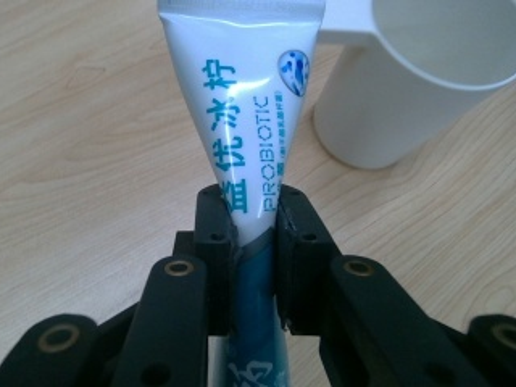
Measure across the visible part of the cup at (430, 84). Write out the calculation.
Real size ≈ 8.7 cm
Edges: (326, 84), (505, 84)
Size in pixels = 505 − 326 = 179 px
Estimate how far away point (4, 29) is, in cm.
26.8
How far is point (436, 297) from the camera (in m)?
0.21
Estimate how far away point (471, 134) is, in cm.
25.2
